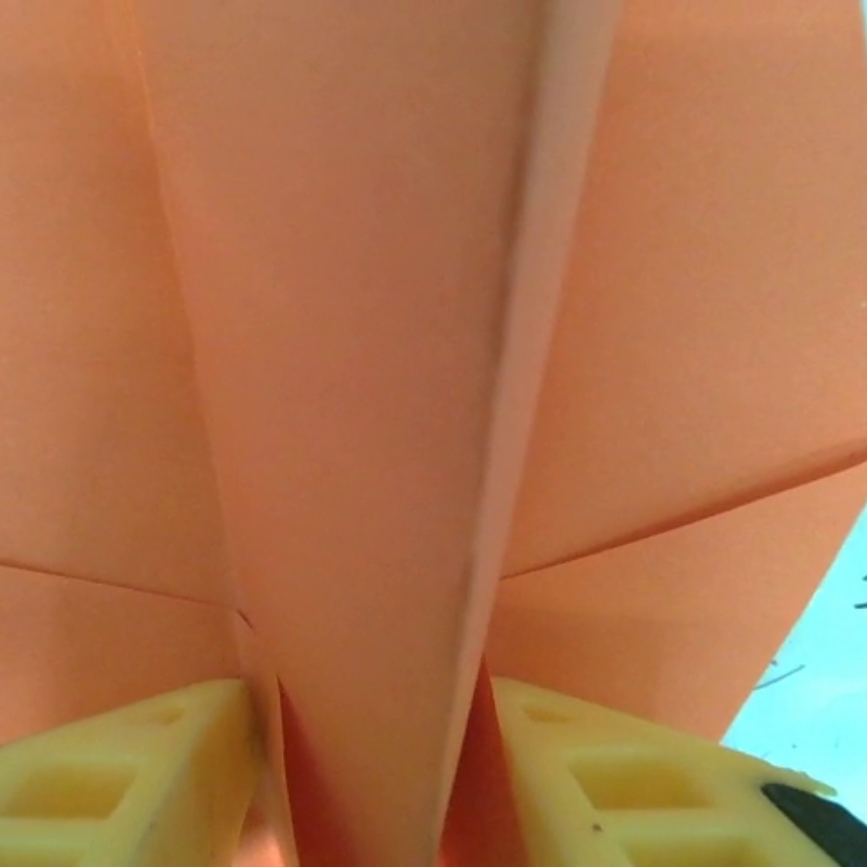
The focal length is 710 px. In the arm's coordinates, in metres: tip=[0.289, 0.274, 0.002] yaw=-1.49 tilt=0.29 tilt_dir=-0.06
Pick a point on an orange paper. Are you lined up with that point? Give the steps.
Orange paper: at (228, 342)
Going straight down, the gripper lands at: (355, 709)
Gap right in the picture ≈ -0.014 m
Gap up in the picture ≈ 0.047 m
Picture right, in the arm's axes = (cos(yaw), sin(yaw)) = (cos(-1.49), sin(-1.49)) = (0.081, -0.997)
Picture up, in the arm's axes = (-sin(yaw), cos(yaw)) = (0.997, 0.081)
Move = gap right × picture right + gap up × picture up = -0.014 × (0.081, -0.997) + 0.047 × (0.997, 0.081) = (0.046, 0.018) m
Target = tip + move = (0.289, 0.274) + (0.046, 0.018) = (0.335, 0.292) m
Length of the move = √(0.046² + 0.018²) = 0.049 m
Lined up (within 0.02 m)? 0.049 ≥ 0.02, so no
